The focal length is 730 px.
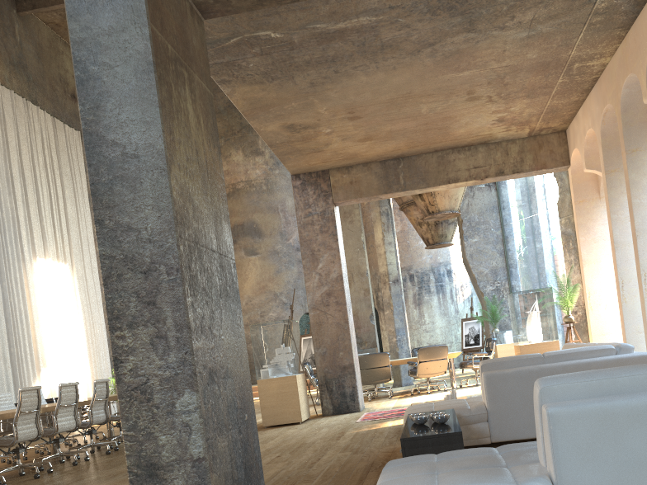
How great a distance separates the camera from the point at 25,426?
8041mm

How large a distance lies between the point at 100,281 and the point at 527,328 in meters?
17.0

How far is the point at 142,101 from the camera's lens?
157 inches

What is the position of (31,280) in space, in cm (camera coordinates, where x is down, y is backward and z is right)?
(96, -1854, -732)

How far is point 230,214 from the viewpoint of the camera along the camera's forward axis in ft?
85.2

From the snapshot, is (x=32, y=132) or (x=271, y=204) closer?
(x=32, y=132)

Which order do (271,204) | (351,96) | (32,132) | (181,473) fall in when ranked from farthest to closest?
(271,204) → (32,132) → (351,96) → (181,473)

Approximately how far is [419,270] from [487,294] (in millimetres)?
7308

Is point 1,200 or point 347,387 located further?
point 1,200

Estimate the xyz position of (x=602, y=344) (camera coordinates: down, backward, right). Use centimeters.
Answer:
(90, -633, 249)

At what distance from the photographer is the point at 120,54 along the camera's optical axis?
4.04 meters

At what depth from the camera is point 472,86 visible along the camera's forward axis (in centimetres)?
888

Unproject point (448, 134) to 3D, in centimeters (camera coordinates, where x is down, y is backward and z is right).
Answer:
(-151, -1071, 179)

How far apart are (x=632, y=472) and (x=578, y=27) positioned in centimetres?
608

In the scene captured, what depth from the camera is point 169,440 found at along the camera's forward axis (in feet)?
12.2

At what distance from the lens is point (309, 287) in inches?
454

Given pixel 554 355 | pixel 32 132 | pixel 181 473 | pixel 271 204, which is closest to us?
pixel 181 473

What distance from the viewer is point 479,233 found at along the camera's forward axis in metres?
17.7

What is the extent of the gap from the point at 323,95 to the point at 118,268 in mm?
5115

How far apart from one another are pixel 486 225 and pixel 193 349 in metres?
14.6

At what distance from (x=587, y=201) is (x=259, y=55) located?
20.0 ft

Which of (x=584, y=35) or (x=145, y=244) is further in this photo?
(x=584, y=35)

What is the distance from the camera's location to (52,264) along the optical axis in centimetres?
1970
